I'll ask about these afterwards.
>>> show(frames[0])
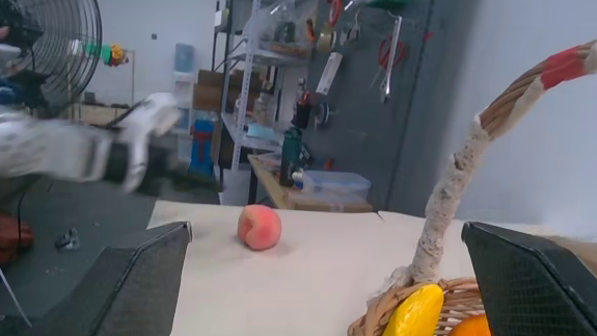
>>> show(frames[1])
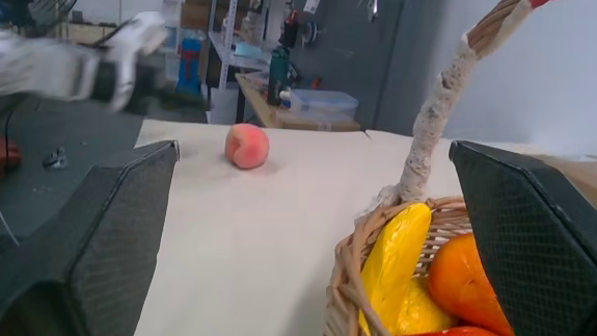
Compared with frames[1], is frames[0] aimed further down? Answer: no
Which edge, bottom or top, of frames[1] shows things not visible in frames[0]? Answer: bottom
